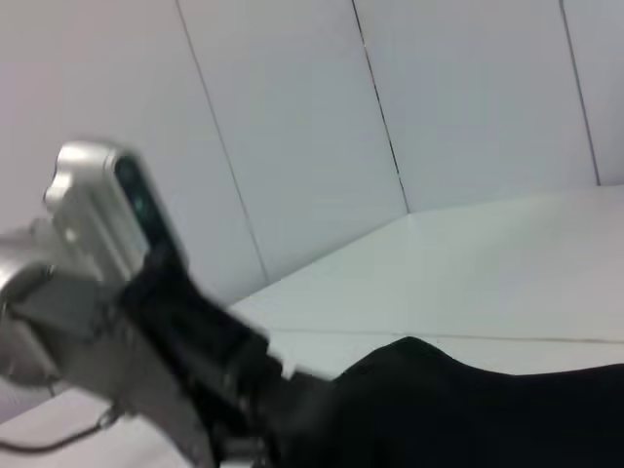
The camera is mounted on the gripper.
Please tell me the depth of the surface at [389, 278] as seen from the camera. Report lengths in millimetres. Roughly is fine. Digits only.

845

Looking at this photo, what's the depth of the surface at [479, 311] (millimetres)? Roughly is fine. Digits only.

616

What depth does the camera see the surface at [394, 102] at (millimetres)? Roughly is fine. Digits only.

1243

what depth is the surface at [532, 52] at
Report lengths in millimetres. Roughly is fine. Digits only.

1019

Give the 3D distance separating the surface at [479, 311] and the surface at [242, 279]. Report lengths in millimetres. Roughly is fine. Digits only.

516

